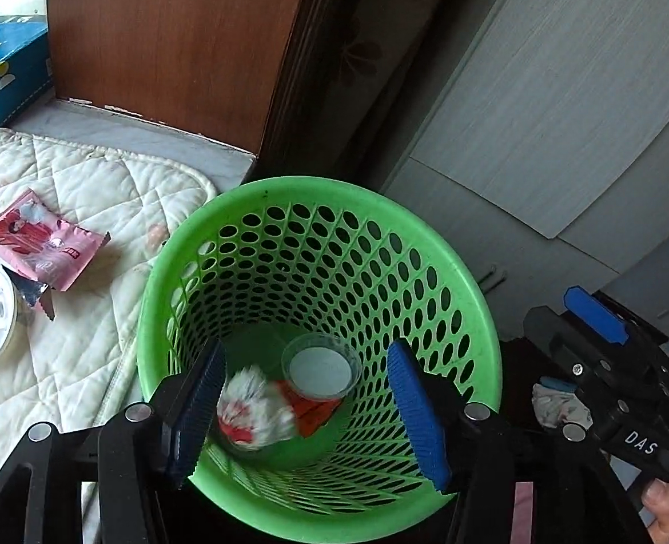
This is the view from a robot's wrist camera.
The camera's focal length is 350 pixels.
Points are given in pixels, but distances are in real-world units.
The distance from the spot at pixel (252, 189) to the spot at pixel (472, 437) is 23.1 cm.
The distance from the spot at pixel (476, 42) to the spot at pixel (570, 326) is 43.8 cm.
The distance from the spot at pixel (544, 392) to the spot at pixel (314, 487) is 63.1 cm.
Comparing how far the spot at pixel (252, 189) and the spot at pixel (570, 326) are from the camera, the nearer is the spot at pixel (570, 326).
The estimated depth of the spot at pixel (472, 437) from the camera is 7.3 cm.
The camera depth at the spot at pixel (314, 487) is 26.6 cm.
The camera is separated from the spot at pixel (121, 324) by 22.1 cm.
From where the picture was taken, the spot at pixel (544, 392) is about 65.7 cm away.
